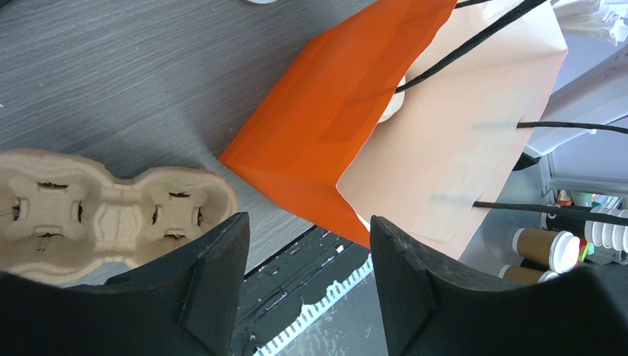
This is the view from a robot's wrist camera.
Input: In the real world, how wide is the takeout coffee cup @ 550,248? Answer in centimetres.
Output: Approximately 7.4 centimeters.
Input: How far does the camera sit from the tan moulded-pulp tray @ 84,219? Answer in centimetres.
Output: Approximately 29.0 centimeters.
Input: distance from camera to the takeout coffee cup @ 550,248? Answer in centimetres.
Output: Approximately 65.8 centimeters.
